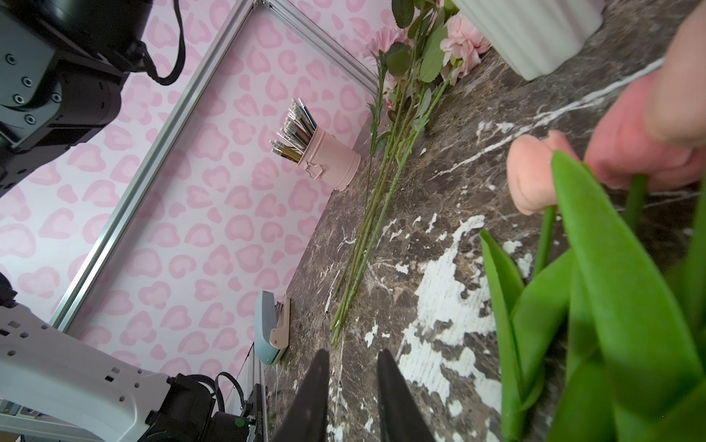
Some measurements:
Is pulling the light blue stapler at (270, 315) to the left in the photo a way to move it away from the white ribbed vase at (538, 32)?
yes

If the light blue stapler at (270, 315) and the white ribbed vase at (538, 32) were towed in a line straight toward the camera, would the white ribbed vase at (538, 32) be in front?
yes

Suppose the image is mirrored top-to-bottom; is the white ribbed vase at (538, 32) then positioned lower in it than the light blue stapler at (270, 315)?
yes

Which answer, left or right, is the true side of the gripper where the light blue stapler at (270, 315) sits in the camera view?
left

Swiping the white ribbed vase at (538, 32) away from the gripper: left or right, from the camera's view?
right

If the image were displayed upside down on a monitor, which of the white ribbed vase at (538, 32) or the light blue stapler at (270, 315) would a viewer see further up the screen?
the light blue stapler

